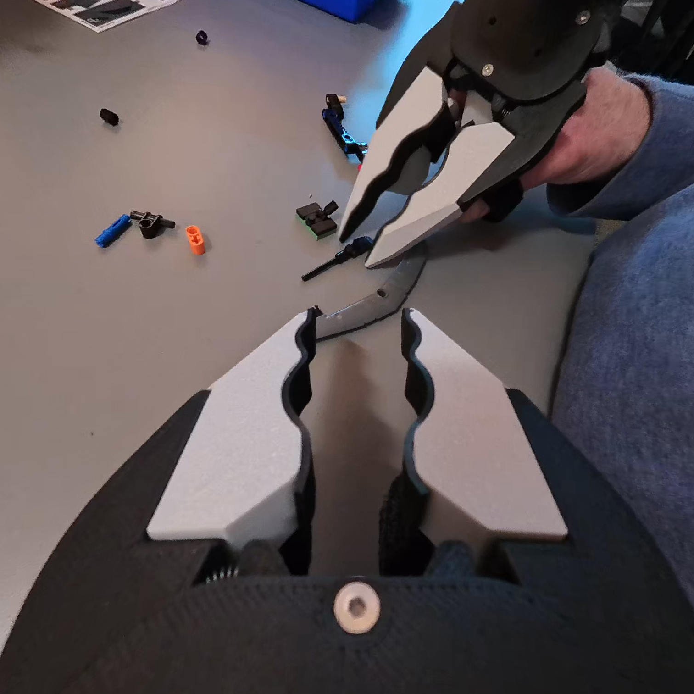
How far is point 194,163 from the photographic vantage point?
0.254 metres

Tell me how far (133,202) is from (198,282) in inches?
2.82

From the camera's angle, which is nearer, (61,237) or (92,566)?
(92,566)

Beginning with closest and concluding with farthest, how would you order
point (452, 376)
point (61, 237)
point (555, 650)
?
point (555, 650) → point (452, 376) → point (61, 237)

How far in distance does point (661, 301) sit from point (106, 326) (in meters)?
0.267

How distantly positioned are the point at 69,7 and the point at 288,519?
0.451 meters

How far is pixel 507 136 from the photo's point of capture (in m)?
0.184

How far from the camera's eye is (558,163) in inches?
8.44

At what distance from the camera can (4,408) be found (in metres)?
0.162

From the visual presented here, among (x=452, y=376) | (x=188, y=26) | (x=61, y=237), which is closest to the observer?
(x=452, y=376)

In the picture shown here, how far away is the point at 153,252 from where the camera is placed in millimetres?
214

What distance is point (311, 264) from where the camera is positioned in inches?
9.02

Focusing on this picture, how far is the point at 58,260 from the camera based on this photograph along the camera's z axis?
0.660ft

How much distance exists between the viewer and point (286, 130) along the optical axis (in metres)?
0.290

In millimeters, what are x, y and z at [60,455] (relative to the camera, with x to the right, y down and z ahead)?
(-118, 45, 157)

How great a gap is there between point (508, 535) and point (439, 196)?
18.2 centimetres

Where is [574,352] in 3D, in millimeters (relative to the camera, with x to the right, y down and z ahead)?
(131, 3, 206)

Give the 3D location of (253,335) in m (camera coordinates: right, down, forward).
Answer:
(-0.049, -0.006, 0.200)

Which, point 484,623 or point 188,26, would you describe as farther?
point 188,26

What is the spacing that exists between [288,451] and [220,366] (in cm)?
12.3

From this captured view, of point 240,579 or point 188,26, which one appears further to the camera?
point 188,26

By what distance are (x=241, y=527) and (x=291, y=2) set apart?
20.30 inches

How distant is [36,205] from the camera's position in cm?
21.6
